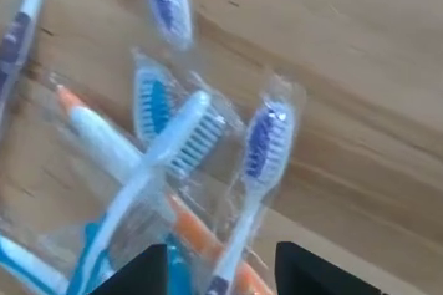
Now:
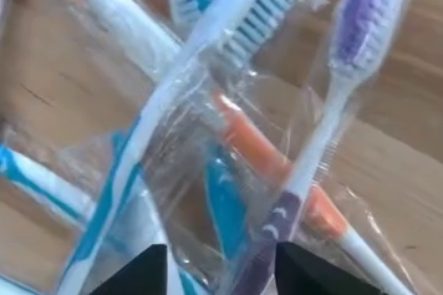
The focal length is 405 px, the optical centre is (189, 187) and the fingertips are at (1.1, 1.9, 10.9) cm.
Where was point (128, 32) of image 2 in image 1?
[101, 145]
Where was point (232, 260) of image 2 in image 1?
out of view
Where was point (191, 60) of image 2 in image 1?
[149, 169]
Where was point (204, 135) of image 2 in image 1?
[160, 226]
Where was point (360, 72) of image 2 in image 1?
[265, 185]
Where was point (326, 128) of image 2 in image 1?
[244, 226]
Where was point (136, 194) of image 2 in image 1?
[102, 274]
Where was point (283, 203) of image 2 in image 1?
[214, 286]
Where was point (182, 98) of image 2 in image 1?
[142, 198]
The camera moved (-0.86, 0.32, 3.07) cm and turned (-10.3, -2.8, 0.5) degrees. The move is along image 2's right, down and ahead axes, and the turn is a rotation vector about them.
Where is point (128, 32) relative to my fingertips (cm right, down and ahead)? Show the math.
Same point in image 1: (101, 145)
Lens distortion: small
Corrected for the turn = (101, 145) rotated by (10.3, 2.8, -0.5) degrees = (118, 71)
Disparity in y = 71 - 32 = 39 px
Pixels from centre = 71 - 187 = -116 px
Depth = (focal length * move down - pixels from centre * move ahead) / disparity = (405 * 0.32 - (-116) * 3.07) / 39 = (129.6 - (-356.12)) / 39 = 485.72 / 39 = 12.5 cm
Right of the camera = (x - centre x) * depth / focal length = (128 - 189) * 12.5 / 405 = -1.9 cm
Down from the camera = (y - centre y) * depth / focal length = (32 - 187) * 12.5 / 405 = -4.8 cm
From the fingertips = (right, down, depth) - fingertips = (-1.9, -4.8, 12.5) - (1.1, 1.9, 10.9) = (-3.0, -6.7, 1.6) cm
Is that point where the fingertips would close? no
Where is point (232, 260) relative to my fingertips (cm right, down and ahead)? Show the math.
Same point in image 1: out of view, so can't triangulate
Depth ≈ 12.9 cm
Right of the camera = (x - centre x) * depth / focal length = (232 - 189) * 12.9 / 405 = 1.4 cm
Down from the camera = (y - centre y) * depth / focal length = (260 - 187) * 12.9 / 405 = 2.3 cm
From the fingertips = (right, down, depth) - fingertips = (1.4, 2.3, 12.9) - (1.1, 1.9, 10.9) = (0.3, 0.4, 2.0) cm
Is that point where the fingertips would close? no
